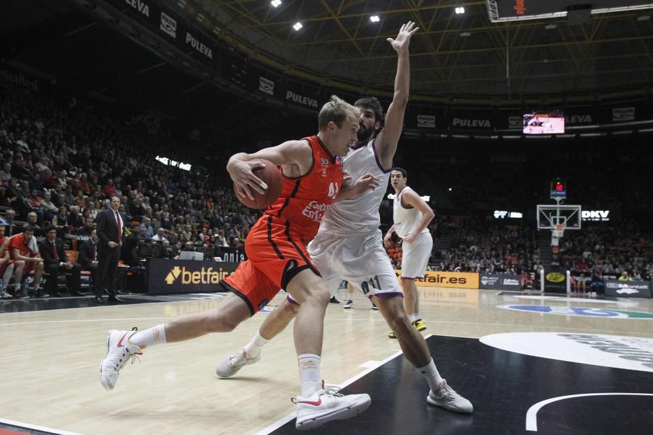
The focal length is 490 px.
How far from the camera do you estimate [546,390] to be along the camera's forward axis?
3.47 metres

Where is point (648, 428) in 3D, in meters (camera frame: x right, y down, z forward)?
(1.76, 1.15, 2.69)

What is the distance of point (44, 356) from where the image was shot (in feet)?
13.4

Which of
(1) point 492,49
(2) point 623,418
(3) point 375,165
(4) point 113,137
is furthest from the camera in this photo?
(1) point 492,49

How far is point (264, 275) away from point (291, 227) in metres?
0.34

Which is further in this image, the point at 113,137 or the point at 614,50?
the point at 614,50

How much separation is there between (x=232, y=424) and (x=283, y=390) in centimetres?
77

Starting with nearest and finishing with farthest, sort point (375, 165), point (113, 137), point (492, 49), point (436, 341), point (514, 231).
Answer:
point (375, 165) → point (436, 341) → point (113, 137) → point (492, 49) → point (514, 231)

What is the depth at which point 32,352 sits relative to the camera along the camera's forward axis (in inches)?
166

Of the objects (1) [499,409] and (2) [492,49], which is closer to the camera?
(1) [499,409]

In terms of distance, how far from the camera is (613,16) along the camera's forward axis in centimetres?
2036

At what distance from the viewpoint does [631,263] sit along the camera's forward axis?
26859 millimetres

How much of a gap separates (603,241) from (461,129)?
1078 centimetres

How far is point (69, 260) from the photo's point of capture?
10336 mm

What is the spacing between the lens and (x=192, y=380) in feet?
11.4

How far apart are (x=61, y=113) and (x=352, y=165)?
18010 millimetres

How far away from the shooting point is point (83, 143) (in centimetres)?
1791

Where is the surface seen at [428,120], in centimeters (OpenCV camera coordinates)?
(629, -603, 3055)

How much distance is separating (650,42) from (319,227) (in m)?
27.5

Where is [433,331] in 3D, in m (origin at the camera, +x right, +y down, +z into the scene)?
(1.47, 1.57, 6.80)

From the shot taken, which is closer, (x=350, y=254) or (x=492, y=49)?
(x=350, y=254)

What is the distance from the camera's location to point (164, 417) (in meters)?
2.66

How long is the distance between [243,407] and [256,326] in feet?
12.4
